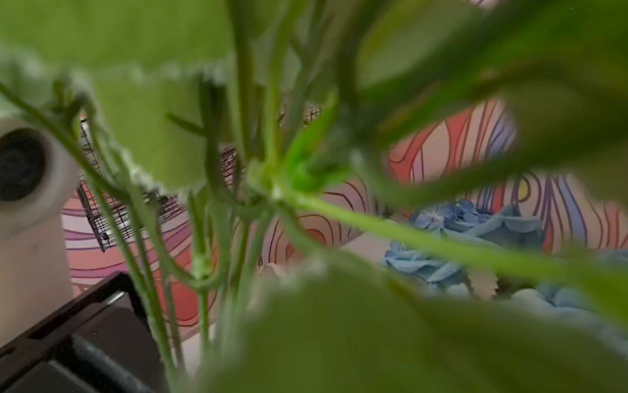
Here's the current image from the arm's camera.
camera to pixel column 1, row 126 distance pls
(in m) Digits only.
0.089
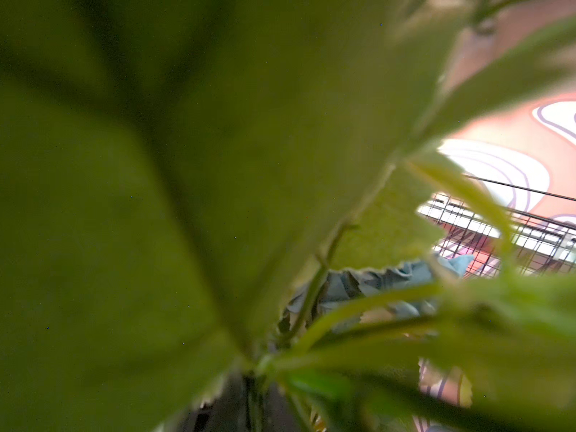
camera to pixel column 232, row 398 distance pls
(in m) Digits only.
0.064
